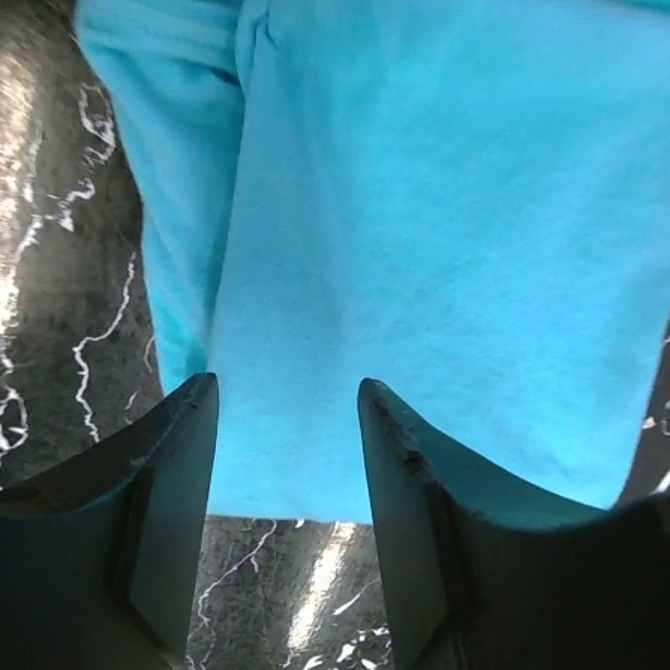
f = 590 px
am I lined up on the turquoise cloth seen at (x=438, y=174) to within 2 centimetres No.
Along the tool's pointing axis, how far past the tip is the turquoise cloth seen at (x=438, y=174)? Roughly is fine. Write numbers in words. Seven centimetres.
